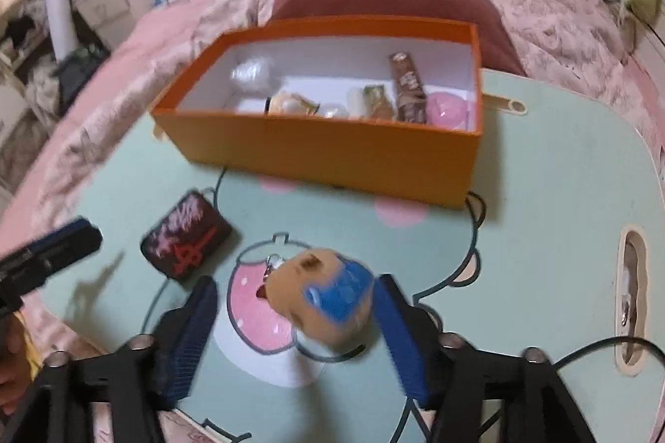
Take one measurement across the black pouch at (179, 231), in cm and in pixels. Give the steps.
True span ≈ 4.1 cm
Edge pixels: (164, 216), (207, 259)
Span in pixels = √((207 − 164)² + (259 − 216)²) = 61 px
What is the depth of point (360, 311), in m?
0.13
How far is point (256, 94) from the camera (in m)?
0.30
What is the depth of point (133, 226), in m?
0.25
